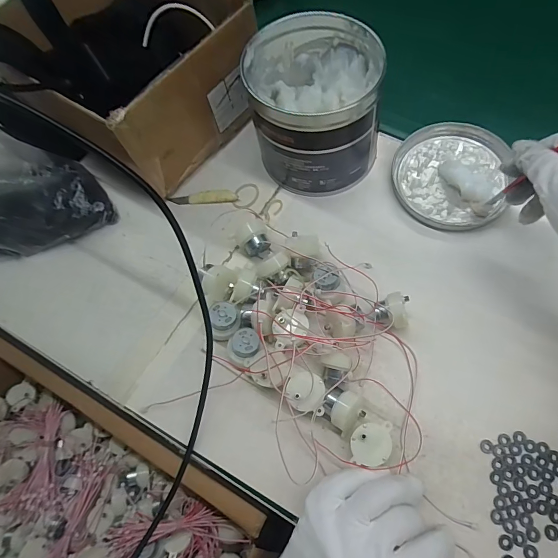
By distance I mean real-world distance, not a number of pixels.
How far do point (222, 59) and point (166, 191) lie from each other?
139 mm

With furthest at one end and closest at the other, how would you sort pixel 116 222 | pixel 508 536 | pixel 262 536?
pixel 116 222 > pixel 262 536 > pixel 508 536

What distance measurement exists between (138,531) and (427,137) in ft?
1.826

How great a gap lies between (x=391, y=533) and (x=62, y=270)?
0.386m

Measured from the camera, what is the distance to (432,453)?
278 mm

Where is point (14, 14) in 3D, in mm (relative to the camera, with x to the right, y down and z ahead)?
(-252, -254, 429)

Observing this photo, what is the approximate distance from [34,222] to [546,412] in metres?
0.506

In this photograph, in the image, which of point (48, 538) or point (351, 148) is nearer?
point (351, 148)

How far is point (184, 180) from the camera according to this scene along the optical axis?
17.03 inches

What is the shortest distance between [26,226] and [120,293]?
0.371 ft

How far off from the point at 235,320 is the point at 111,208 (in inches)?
7.65

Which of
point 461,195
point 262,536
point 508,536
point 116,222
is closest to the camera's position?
point 508,536

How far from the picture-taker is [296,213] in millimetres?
403

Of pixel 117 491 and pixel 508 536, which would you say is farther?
pixel 117 491

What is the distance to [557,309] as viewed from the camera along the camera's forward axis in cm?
30.3

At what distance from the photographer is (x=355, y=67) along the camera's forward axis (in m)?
0.384

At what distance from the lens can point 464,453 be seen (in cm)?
27.4

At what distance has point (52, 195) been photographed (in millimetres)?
396

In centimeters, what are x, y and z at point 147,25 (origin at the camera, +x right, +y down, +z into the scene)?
(-13.3, -26.6, 44.5)

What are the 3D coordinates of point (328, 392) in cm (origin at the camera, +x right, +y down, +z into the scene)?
(4.3, 9.5, 29.2)

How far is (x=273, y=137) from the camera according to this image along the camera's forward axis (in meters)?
0.364

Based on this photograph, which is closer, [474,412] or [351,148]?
[474,412]

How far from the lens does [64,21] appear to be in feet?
1.487
